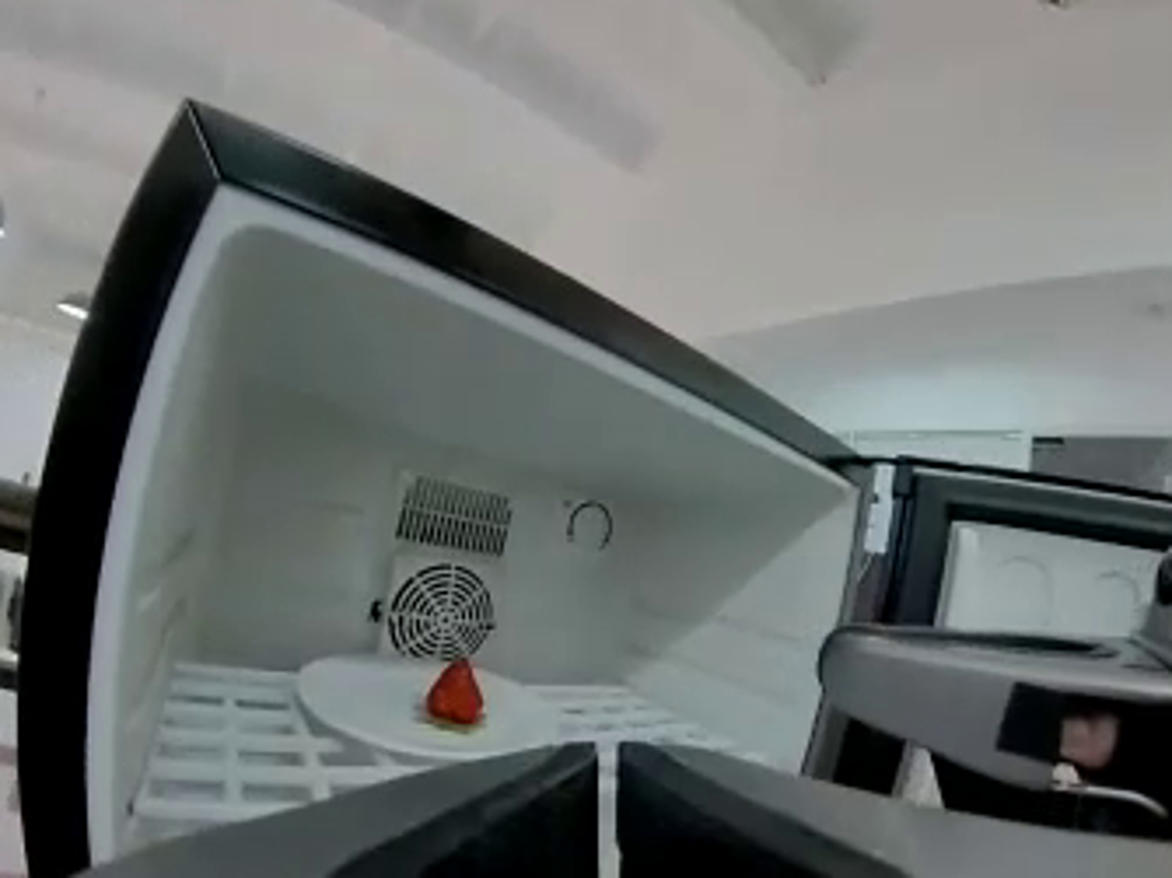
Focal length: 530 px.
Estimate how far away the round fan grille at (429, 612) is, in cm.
38.9
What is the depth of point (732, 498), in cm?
38.0
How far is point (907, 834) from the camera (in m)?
0.062
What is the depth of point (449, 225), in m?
0.158
